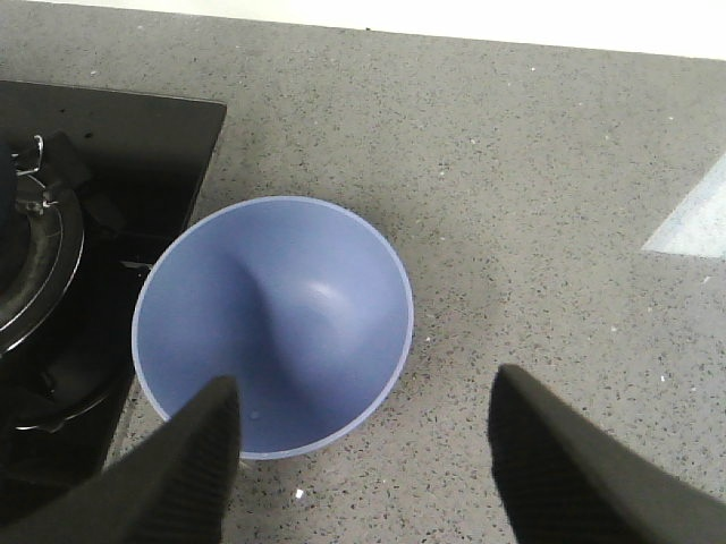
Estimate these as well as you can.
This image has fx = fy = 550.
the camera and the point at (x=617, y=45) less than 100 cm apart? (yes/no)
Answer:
Yes.
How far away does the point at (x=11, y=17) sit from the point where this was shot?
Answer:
Roughly 51.2 cm.
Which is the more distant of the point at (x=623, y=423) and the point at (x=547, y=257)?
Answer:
The point at (x=547, y=257).
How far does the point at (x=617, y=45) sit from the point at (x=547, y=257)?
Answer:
Roughly 24.3 cm.
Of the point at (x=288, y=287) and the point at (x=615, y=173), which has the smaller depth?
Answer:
The point at (x=288, y=287).
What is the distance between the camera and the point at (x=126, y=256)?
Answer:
Roughly 38.9 cm.
